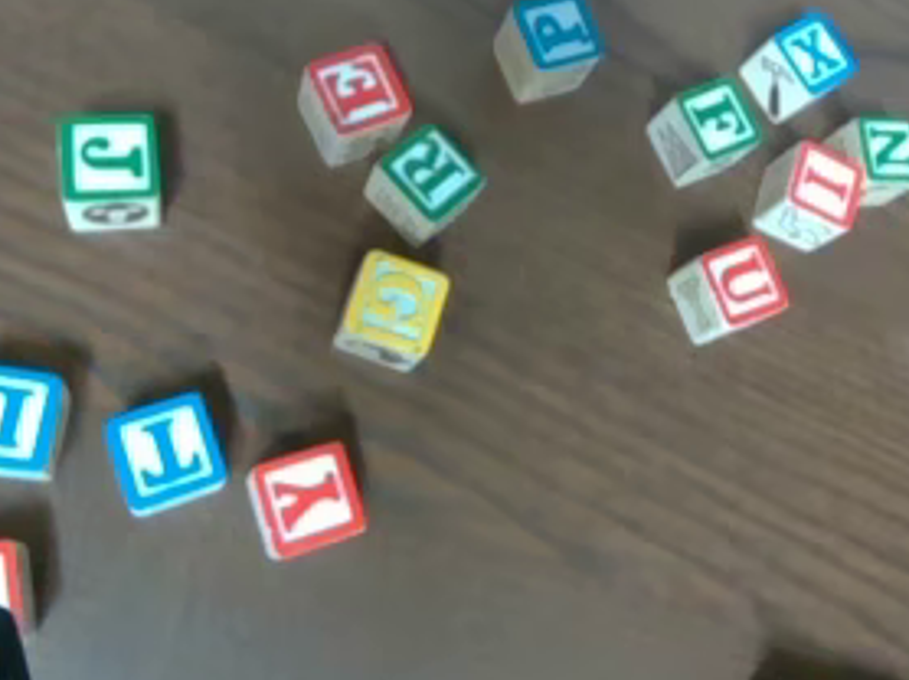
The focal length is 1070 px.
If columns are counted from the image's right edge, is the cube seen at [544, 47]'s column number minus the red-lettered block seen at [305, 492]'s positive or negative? negative
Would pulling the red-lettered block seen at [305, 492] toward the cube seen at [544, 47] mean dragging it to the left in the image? no
